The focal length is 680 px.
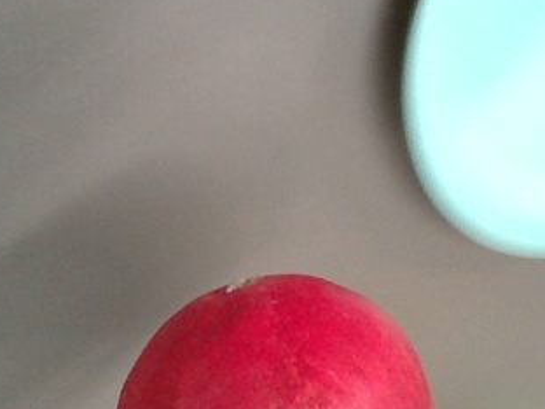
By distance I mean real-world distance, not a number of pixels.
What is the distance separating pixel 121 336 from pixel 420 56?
7.93 inches

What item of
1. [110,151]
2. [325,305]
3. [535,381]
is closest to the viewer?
[325,305]

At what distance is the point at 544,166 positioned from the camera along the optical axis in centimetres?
34.7

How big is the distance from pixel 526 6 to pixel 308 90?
0.11 metres

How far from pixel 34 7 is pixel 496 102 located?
0.21 meters

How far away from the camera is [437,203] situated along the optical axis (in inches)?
13.12

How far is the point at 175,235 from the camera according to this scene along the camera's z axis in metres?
0.33

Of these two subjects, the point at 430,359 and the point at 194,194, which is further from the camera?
the point at 430,359

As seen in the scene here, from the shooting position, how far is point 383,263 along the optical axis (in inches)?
14.40

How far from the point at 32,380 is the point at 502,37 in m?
0.29

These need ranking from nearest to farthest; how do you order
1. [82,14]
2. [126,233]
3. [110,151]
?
[82,14] < [110,151] < [126,233]

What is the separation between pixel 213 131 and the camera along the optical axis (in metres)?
0.31

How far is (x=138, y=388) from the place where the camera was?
0.475ft

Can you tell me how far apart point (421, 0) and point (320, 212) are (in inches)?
4.50

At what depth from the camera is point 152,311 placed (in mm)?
346

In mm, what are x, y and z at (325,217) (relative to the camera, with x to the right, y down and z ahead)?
(27, 7, 342)

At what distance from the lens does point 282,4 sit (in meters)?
0.28

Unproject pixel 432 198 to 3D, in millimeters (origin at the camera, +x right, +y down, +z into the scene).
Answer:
(80, -3, 332)

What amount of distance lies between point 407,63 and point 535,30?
0.07 m

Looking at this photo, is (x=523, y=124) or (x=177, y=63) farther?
(x=523, y=124)

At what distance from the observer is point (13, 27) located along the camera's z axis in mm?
265

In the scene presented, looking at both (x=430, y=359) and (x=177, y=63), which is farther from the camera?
(x=430, y=359)

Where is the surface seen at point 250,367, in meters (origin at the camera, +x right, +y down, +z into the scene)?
(-0.004, 0.032, 0.133)
